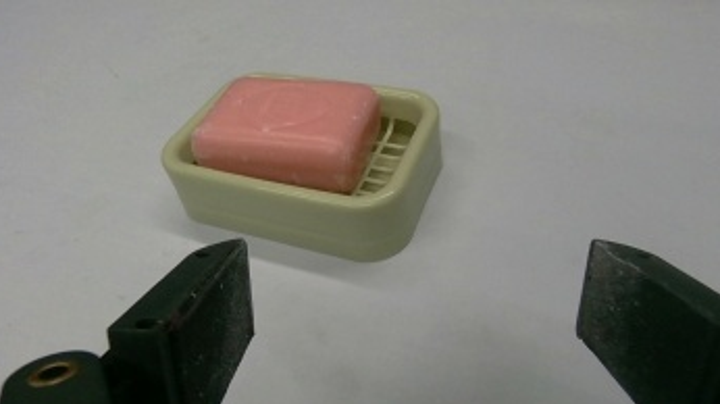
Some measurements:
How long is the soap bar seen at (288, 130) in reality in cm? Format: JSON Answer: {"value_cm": 7.6}
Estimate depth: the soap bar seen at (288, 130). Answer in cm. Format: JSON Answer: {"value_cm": 19.3}
